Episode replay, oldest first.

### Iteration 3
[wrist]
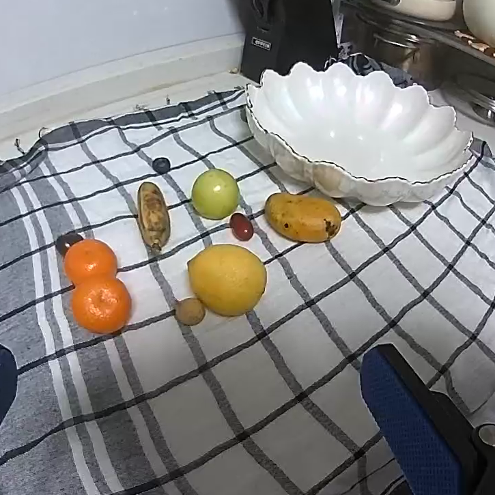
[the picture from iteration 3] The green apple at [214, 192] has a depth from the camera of 40.3 cm.

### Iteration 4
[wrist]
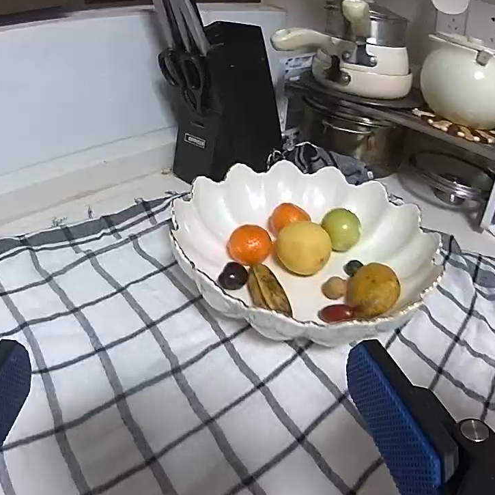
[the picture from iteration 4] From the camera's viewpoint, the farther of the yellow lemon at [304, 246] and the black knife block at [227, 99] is the black knife block.
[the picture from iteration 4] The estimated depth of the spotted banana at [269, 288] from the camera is 37.8 cm.
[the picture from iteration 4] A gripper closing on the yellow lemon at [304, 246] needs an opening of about 5.9 cm.
